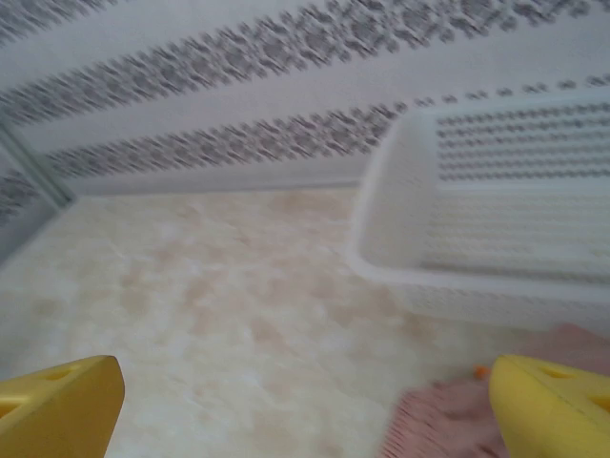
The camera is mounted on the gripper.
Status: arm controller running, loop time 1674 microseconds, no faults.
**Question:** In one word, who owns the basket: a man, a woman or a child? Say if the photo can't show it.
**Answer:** Unknown

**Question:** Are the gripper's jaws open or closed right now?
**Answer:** They are open.

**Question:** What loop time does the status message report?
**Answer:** 1674 microseconds

**Question:** How far away does the spot at pixel (264, 404) sit from the point where this was shot?
**Answer:** approx. 35.0 cm

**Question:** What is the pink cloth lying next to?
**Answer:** The pink cloth is lying next to the white plastic basket.

**Question:** Using depth, how far is the spot at pixel (553, 179) from the marbled tabletop near (191, 286)?
**Answer:** approx. 46.2 cm

